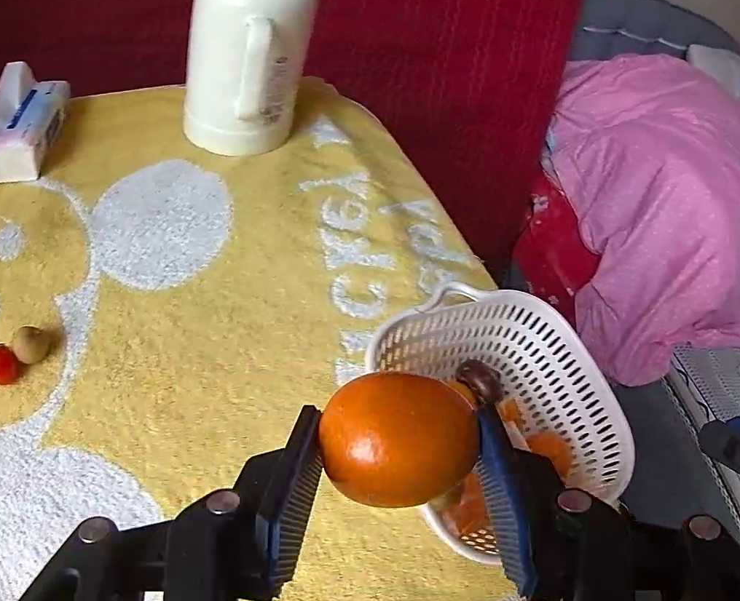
**Point column 159, row 22 vs point column 514, row 502: is the first one farther from the camera?**
Yes.

**Point column 246, row 319 and point column 403, row 64: how much farther off is the second one? Tell me briefly.**
23.2in more distance.

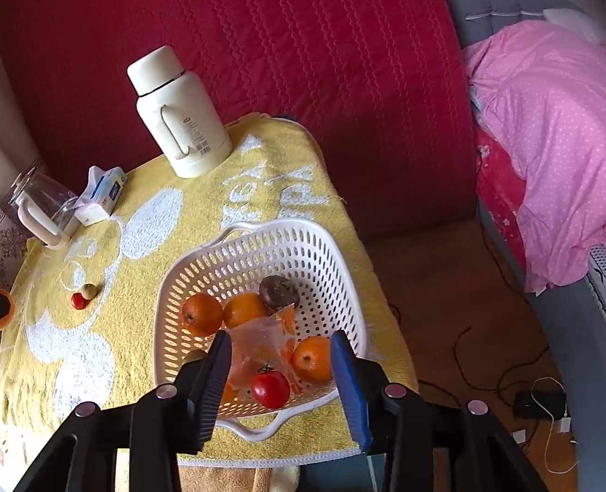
**Point column 512, row 360 vs point column 106, row 369: is the first one farther from the camera?**
Yes.

**Point column 238, row 123 and point column 357, row 207: how much farther off is the second one? Tell me briefly.**
21.0in more distance.

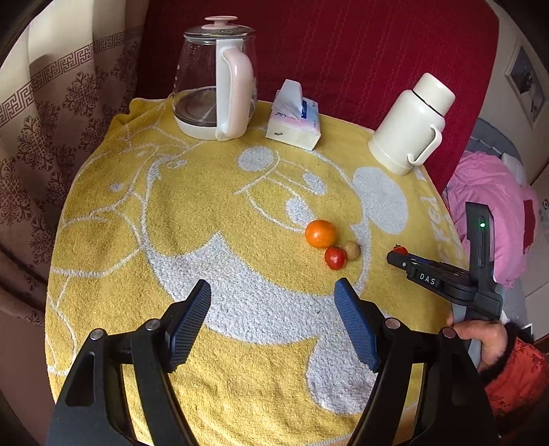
**Point column 319, row 377 vs point column 180, row 159: is the first one farther from the camera?**
No.

**Point column 258, row 160 and point column 416, row 198: how much farther off is the second one? Tell me briefly.**
2.5in more distance.

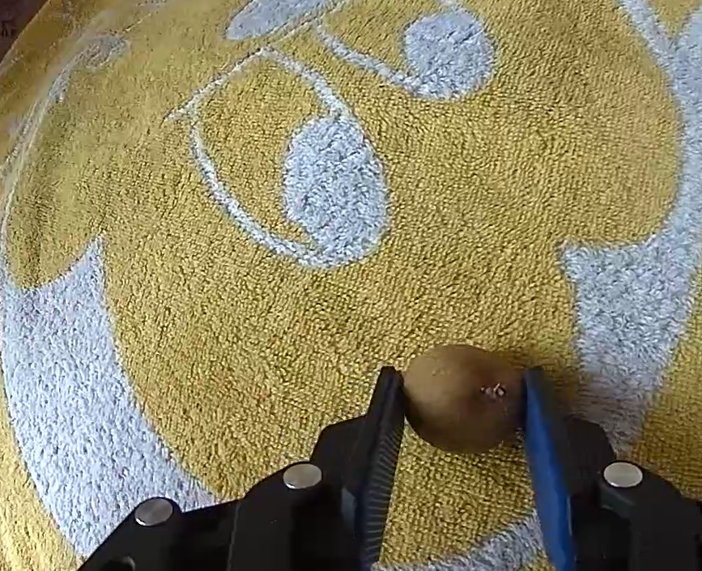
**Point column 189, row 30 vs point column 524, row 373: is the first one farther from the camera?**
Yes.

**Point column 287, row 408 and point column 174, row 53: how much farther off is the second one? Tell me briefly.**
3.2in more distance.

